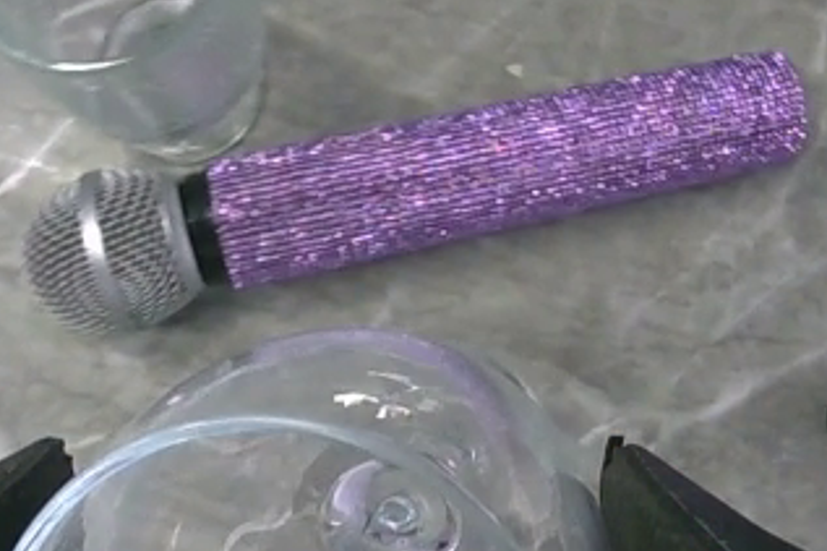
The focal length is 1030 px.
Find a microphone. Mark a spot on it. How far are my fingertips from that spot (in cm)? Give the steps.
Where the fingertips would meet: at (337, 466), depth ≈ 14.9 cm
Microphone: at (126, 246), depth ≈ 29.5 cm
Ahead = object depth - fingertip depth = 29.5 - 14.9 = 14.6 cm
Right of the fingertips ≈ -6.6 cm
Down from the fingertips ≈ -4.5 cm
Straight-line distance = sqrt(ahead^2 + right^2 + down^2) = sqrt(14.6^2 + (-6.6)^2 + (-4.5)^2) = 16.6 cm
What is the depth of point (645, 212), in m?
0.34
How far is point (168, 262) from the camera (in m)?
0.30
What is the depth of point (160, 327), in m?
0.34
